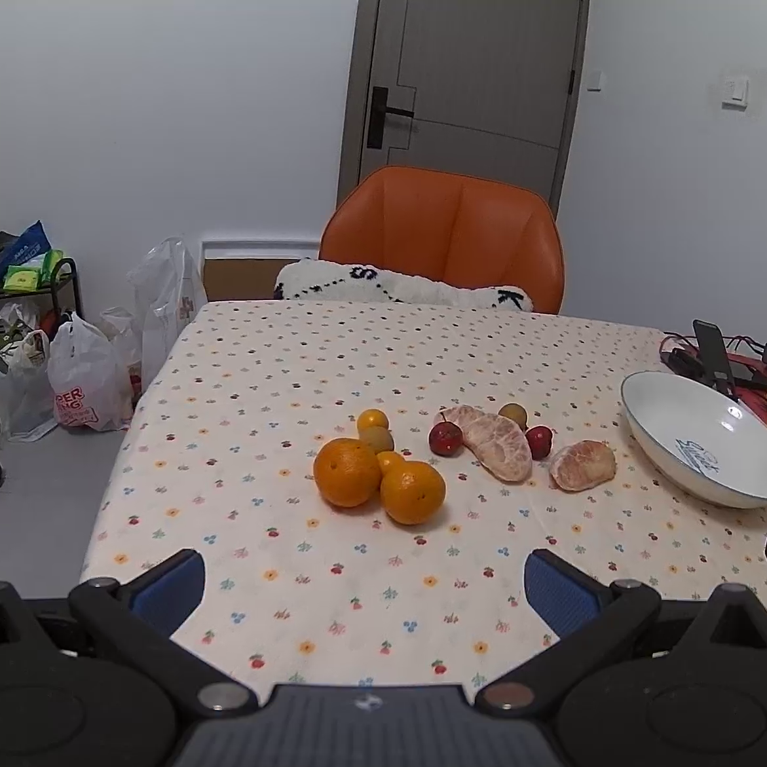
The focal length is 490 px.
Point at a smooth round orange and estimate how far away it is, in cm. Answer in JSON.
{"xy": [345, 465], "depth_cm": 29.4}
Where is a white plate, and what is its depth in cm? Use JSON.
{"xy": [705, 441], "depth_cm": 41.6}
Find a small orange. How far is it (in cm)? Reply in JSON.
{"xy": [371, 418], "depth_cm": 36.1}
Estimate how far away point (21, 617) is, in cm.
6.9
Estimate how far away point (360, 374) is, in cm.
45.5
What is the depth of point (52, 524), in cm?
115.3
